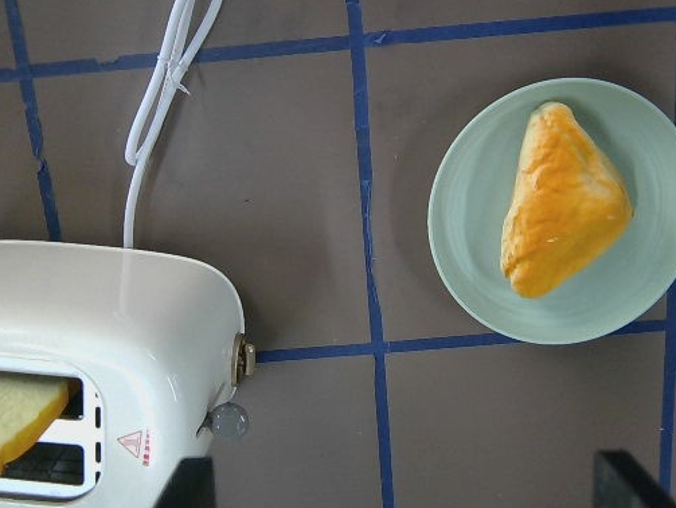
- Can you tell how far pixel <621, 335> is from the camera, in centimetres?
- ~50.5 cm
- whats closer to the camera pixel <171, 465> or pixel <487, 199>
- Pixel <171, 465>
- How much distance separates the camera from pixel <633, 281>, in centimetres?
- ~48.1 cm
